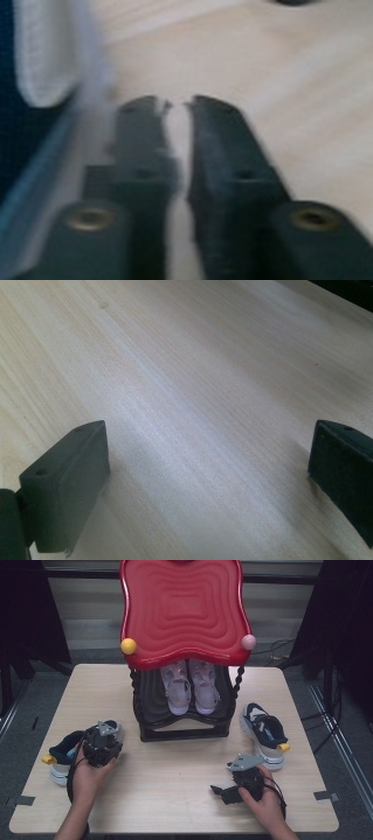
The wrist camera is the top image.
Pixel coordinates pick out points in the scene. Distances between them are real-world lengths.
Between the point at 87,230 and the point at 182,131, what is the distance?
0.070m

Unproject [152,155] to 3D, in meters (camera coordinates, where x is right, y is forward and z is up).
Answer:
(-0.006, 0.086, -0.002)

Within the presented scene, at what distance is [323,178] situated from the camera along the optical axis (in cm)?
14.1

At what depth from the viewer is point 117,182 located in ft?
0.254

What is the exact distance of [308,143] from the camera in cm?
14.4

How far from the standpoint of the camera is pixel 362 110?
0.484 feet

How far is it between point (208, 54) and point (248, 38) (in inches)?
0.52

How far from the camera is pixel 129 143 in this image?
0.290 feet

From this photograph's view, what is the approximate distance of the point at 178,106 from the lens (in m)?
0.146

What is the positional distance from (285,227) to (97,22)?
0.104 m

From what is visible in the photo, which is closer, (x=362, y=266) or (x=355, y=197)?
(x=362, y=266)

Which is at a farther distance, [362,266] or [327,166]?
[327,166]

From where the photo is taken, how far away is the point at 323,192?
139 mm

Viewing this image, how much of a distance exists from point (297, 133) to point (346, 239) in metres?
0.078

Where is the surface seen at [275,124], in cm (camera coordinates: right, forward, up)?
(2.4, 14.5, 0.4)

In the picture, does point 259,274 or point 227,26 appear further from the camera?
point 227,26

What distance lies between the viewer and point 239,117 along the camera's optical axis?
100 mm

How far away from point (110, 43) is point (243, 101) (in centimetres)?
4.3

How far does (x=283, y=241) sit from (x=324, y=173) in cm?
7.6

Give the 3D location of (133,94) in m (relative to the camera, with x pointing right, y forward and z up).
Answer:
(-0.016, 0.147, 0.013)

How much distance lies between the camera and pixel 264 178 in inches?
3.19
